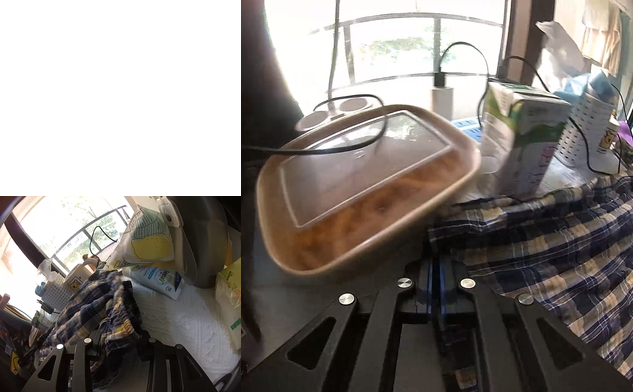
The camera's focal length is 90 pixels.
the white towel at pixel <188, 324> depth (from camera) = 3.7 inches
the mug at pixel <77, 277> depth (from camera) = 10.0 inches
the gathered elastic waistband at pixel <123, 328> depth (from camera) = 3.0 inches
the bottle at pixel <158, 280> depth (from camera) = 5.0 inches
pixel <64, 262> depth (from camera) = 57.3 inches
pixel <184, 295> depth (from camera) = 4.6 inches
